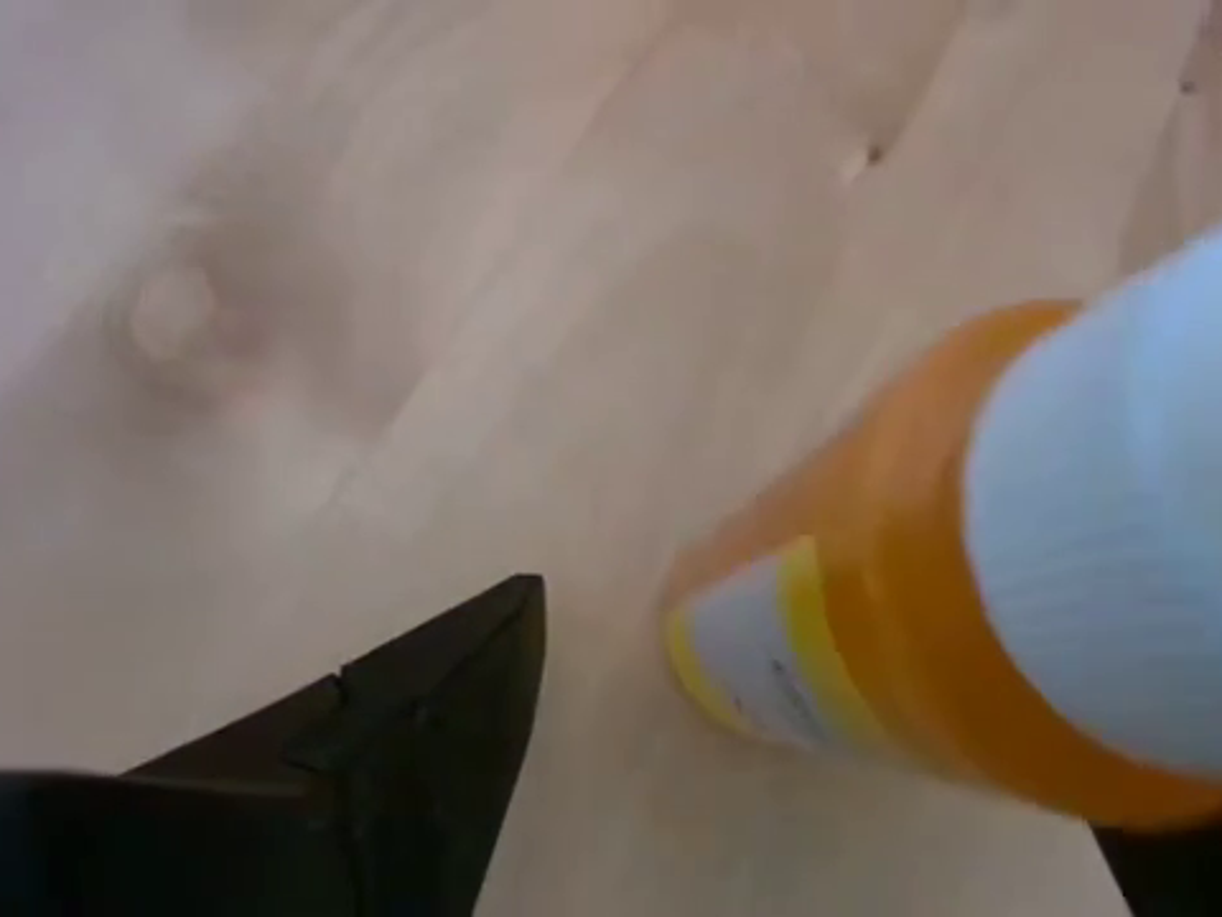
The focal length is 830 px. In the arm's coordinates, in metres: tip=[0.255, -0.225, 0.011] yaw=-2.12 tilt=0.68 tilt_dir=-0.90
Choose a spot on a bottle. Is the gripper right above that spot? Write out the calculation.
Bottle: at (1136, 441)
Going straight down, the gripper lands at: (758, 609)
Error right in the picture ≈ -0.008 m, after correcting for the viewing angle (in raw pixels, the point is right of the landing spot)
Error up in the picture ≈ 0.000 m
Picture right, in the arm's axes = (cos(yaw), sin(yaw)) = (cos(-2.12), sin(-2.12)) = (-0.522, -0.853)
Picture up, in the arm's axes = (-sin(yaw), cos(yaw)) = (0.853, -0.522)
Move = error right * picture right + error up * picture up = -0.008 * (-0.522, -0.853) + 0.000 * (0.853, -0.522) = (0.004, 0.007) m
Target = tip + move = (0.255, -0.225) + (0.004, 0.007) = (0.259, -0.218) m
Distance to move = sqrt(0.004^2 + 0.007^2) = 0.008 m
Lined up (within 0.02 m)? 0.008 < 0.02, so yes
